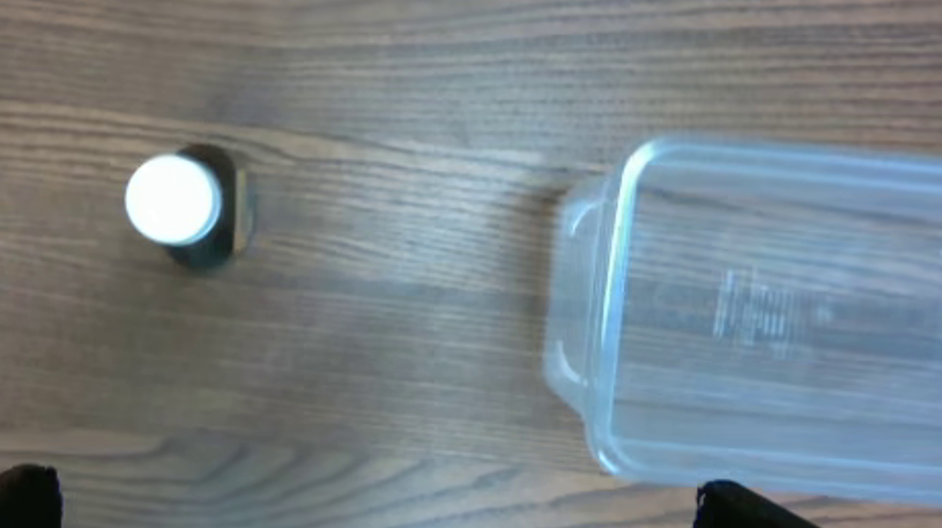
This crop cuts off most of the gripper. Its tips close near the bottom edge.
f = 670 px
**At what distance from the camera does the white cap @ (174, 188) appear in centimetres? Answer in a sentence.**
The white cap @ (174, 188) sits about 22.4 centimetres away.

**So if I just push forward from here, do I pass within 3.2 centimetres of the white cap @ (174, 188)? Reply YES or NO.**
NO

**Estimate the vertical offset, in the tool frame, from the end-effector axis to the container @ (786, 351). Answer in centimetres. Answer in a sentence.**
For the arm to point straight at the container @ (786, 351), its up/down shift in gripper coordinates is 12.3 centimetres down.

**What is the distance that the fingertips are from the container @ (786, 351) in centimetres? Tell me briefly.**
Roughly 34.0 centimetres.

